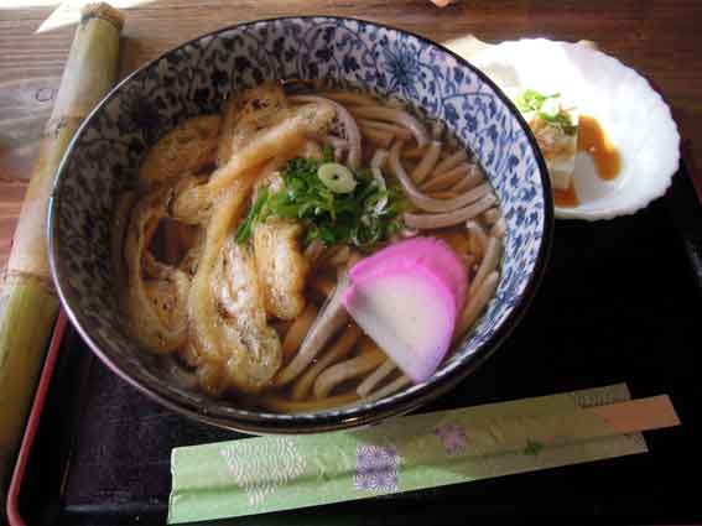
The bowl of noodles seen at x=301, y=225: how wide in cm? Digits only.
18
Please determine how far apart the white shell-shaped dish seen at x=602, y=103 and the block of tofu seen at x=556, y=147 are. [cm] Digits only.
5
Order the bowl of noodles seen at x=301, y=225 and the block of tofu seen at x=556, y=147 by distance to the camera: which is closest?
bowl of noodles
